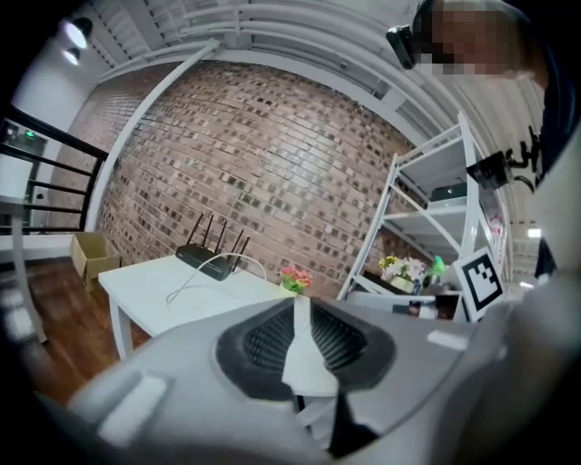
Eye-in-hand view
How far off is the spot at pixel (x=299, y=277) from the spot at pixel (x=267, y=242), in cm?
29.8 centimeters.
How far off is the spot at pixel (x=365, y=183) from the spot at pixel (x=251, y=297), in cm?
94.4 centimeters.
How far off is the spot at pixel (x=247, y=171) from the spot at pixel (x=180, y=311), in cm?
75.5 centimeters.
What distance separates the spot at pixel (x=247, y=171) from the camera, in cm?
76.0 centimeters.
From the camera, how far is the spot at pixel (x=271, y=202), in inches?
30.6 inches.
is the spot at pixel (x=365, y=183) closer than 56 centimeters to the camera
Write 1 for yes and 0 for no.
0
